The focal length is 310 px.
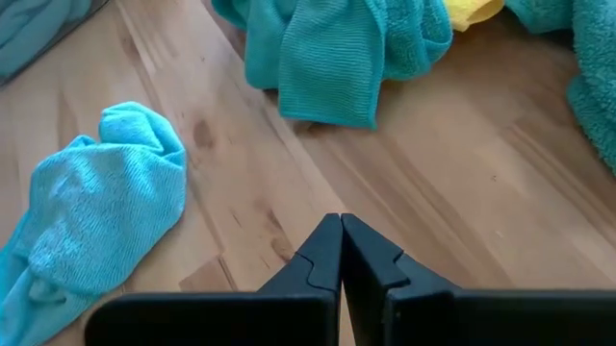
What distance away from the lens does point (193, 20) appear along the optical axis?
32.9 centimetres

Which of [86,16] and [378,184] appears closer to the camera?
[378,184]

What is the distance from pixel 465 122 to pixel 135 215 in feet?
0.786

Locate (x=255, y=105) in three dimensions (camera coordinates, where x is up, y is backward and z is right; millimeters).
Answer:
(58, -263, -50)

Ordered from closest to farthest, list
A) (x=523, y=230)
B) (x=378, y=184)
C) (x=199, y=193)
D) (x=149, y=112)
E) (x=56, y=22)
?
1. (x=523, y=230)
2. (x=378, y=184)
3. (x=199, y=193)
4. (x=149, y=112)
5. (x=56, y=22)

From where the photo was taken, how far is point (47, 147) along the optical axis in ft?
1.087

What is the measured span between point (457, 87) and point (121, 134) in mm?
264

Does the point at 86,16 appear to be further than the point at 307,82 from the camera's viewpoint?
Yes

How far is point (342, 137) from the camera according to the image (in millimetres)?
227

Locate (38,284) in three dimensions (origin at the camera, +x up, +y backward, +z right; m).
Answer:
(-0.083, -0.233, -0.208)

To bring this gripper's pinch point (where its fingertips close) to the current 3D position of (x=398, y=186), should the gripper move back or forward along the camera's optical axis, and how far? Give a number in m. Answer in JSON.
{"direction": "forward", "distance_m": 0.093}

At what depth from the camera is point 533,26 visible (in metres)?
0.190

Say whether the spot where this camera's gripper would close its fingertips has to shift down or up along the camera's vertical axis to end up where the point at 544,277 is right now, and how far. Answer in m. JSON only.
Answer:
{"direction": "down", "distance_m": 0.036}

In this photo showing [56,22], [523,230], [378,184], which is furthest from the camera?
[56,22]

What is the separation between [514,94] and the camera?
0.200m

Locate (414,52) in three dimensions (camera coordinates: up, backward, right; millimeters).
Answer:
(74, -189, 60)

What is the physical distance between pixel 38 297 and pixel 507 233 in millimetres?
326

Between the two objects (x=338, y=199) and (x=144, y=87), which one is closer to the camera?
(x=338, y=199)

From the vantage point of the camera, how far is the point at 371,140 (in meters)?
0.220

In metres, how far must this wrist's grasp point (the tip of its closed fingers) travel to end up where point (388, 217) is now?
0.096

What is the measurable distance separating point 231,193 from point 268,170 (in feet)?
0.111

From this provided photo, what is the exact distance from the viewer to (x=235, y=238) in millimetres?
225

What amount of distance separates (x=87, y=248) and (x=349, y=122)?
0.211 meters

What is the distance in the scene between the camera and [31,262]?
9.29 inches

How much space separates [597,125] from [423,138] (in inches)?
3.51

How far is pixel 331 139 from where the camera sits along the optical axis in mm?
229

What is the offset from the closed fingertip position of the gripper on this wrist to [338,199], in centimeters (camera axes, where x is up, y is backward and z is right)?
(0.2, -10.3, 0.5)
